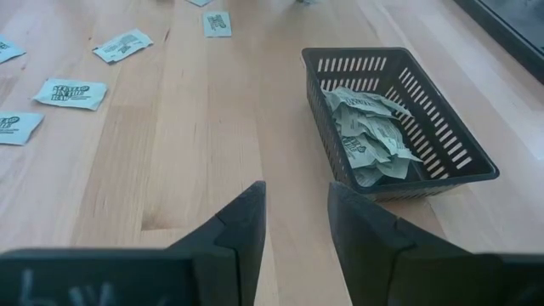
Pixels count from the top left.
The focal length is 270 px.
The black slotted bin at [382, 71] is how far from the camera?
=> about 11.4 inches
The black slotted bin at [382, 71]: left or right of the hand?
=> right
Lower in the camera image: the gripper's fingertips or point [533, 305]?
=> point [533, 305]
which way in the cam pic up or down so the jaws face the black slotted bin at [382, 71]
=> up
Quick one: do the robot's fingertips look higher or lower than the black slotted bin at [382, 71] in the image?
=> lower
